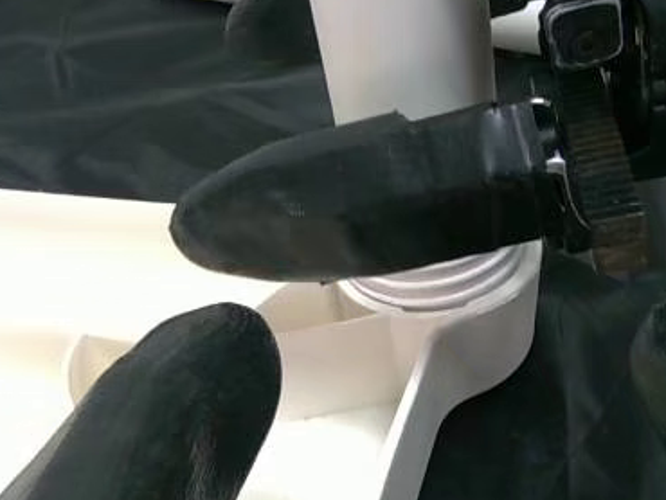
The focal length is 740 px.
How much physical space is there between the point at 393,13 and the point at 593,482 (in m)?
0.13

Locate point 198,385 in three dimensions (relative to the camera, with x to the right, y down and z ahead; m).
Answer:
(-0.014, 0.014, 0.077)

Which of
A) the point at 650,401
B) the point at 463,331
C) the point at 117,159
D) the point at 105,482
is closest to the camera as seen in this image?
the point at 105,482

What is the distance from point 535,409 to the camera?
0.675 feet

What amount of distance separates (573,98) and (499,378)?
10.8 centimetres

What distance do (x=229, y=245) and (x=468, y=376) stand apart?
9.5 cm

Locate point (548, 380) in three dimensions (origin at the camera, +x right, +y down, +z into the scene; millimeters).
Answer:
(64, 39, 213)

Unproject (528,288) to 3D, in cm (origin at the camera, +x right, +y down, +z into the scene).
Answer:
(5.0, 1.0, 18.4)

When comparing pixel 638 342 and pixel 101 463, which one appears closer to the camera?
pixel 101 463

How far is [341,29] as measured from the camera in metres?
0.15

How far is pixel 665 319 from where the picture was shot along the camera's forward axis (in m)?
0.09

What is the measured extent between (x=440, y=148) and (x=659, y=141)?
3.9 cm

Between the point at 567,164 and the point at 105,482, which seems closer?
the point at 105,482

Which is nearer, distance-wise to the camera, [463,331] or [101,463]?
[101,463]

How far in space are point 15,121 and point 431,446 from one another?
0.940 feet

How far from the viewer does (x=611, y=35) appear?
0.367 feet

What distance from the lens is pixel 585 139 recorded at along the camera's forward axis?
4.46 inches

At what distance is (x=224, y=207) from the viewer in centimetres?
12.7

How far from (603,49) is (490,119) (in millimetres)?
21

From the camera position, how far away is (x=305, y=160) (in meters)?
0.12

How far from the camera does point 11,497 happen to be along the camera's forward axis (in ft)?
0.21

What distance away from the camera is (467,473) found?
7.67 inches

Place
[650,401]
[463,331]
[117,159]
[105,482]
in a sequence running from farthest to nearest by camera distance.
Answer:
[117,159]
[463,331]
[650,401]
[105,482]
